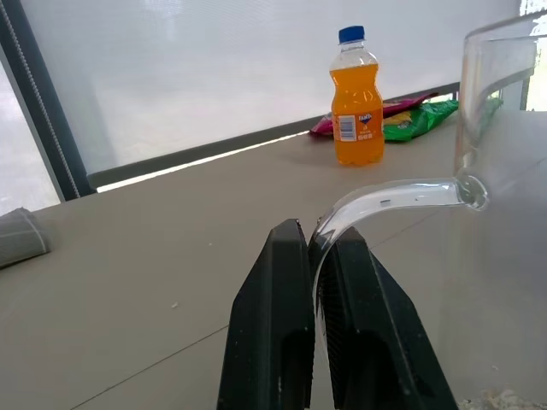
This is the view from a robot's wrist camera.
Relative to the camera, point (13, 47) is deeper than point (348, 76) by 15 cm.
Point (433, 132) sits 53 cm from the camera.
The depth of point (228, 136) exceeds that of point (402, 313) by 68 cm.
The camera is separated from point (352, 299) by 6 cm.
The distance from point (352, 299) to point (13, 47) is 72 cm.
